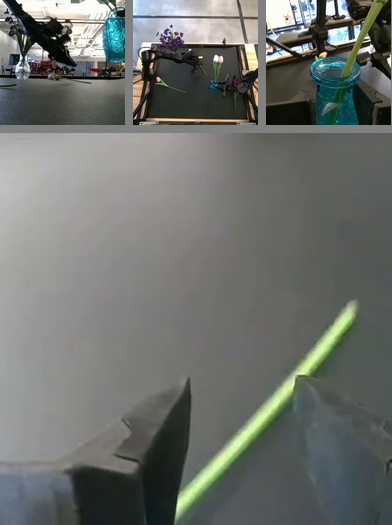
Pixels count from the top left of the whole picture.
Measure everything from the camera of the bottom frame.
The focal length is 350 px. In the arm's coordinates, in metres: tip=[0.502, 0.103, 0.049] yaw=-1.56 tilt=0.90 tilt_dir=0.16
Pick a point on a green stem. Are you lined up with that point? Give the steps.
Green stem: at (272, 411)
Where the gripper would land if it went straight down: (261, 438)
Gap right in the image ≈ 0.006 m
Gap up in the image ≈ 0.012 m
Image right, in the arm's axes = (cos(yaw), sin(yaw)) = (cos(-1.56), sin(-1.56)) = (0.011, -1.000)
Image up, in the arm's axes = (-sin(yaw), cos(yaw)) = (1.000, 0.011)
Move = gap right × image right + gap up × image up = 0.006 × (0.011, -1.000) + 0.012 × (1.000, 0.011) = (0.012, -0.006) m
Target = tip + move = (0.502, 0.103) + (0.012, -0.006) = (0.514, 0.097) m
Length of the move = √(0.012² + (-0.006)²) = 0.013 m
Lined up (within 0.02 m)? 0.013 < 0.02, so yes
